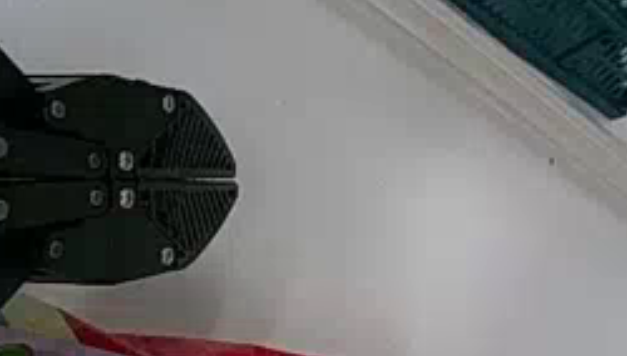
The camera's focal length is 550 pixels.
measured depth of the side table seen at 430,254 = 29.2 centimetres
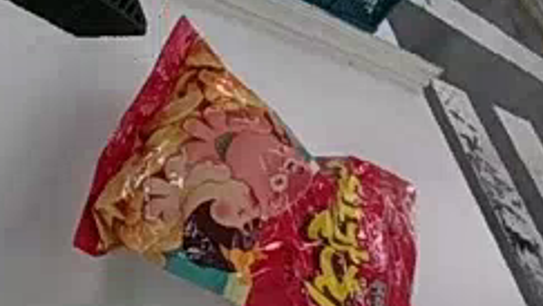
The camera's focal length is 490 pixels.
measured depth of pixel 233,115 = 28.4 centimetres
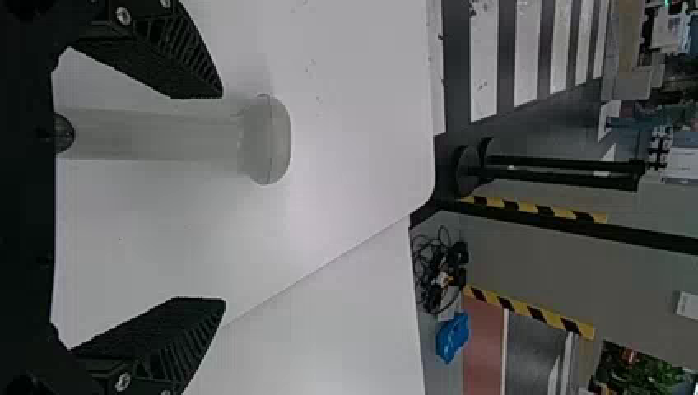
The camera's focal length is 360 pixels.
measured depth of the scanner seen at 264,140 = 23.9 centimetres
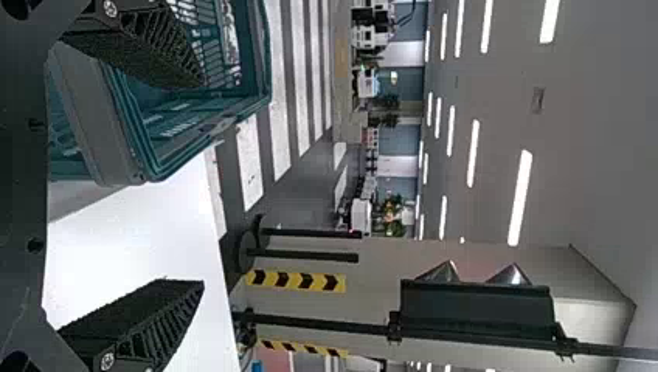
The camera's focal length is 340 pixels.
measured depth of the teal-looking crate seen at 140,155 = 22.8 centimetres
